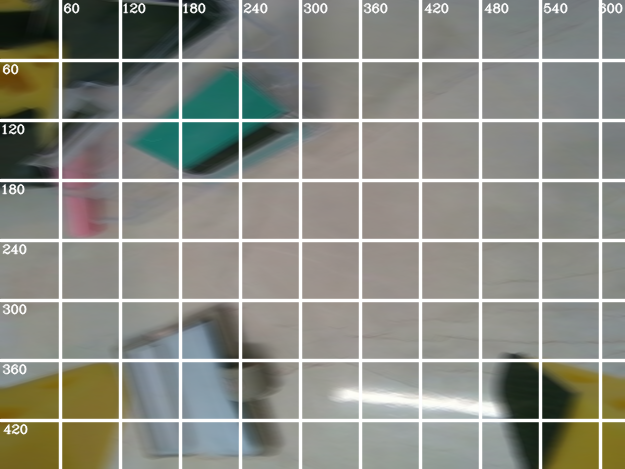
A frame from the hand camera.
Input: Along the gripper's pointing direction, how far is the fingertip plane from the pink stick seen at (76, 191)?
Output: 0.237m or so.
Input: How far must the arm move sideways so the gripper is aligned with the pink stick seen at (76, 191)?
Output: 0.199m left, roughly.
